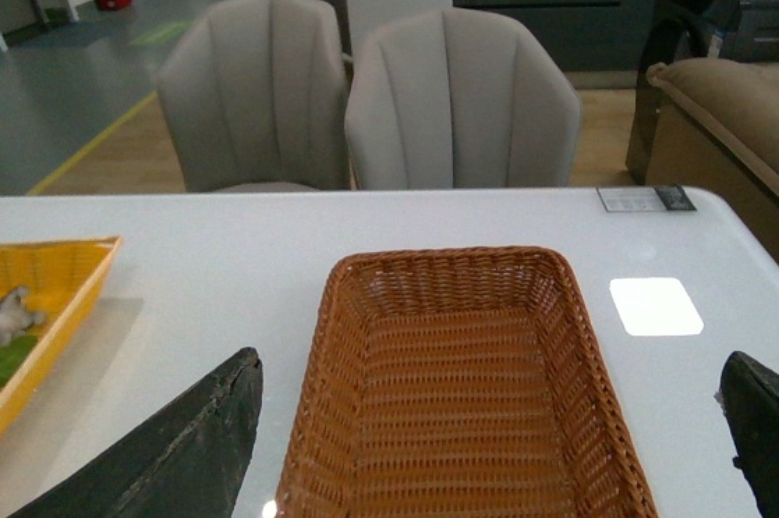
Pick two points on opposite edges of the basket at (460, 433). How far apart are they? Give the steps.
Physical size ≈ 24.7 cm
Opposite edges: (298, 407), (619, 407)
Size in the image = 619 − 298 = 321 px
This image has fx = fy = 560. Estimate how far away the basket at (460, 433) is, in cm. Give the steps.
Depth = focal length × physical size ÷ size in the image = 560 × 24.7 ÷ 321 = 43.1 cm
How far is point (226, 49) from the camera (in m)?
1.330
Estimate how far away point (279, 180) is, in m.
1.472
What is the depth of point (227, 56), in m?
1.336
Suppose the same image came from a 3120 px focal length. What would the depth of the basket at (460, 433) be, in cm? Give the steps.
Depth = focal length × physical size ÷ size in the image = 3120 × 24.7 ÷ 321 = 240.1 cm
